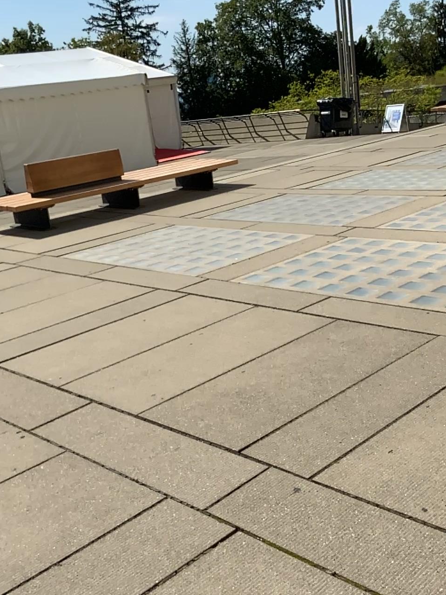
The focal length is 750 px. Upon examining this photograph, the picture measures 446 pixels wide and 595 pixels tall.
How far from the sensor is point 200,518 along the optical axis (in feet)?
9.17

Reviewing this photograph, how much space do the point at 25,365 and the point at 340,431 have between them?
230cm

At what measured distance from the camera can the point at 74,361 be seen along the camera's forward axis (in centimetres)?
472

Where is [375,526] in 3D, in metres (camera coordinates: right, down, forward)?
(0.53, 0.80, 2.60)

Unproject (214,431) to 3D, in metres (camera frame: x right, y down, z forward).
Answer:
(-0.04, 0.63, 3.47)

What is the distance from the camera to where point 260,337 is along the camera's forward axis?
15.5ft

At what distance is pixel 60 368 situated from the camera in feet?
15.2

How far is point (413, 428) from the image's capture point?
3.26 meters

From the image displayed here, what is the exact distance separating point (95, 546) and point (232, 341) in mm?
2169

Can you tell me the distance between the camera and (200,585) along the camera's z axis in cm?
242

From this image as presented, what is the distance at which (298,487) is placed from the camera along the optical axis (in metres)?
2.91

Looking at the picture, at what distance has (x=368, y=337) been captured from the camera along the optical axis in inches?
175

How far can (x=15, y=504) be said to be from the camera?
10.1ft

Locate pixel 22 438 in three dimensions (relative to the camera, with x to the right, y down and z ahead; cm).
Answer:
(-99, 70, 371)
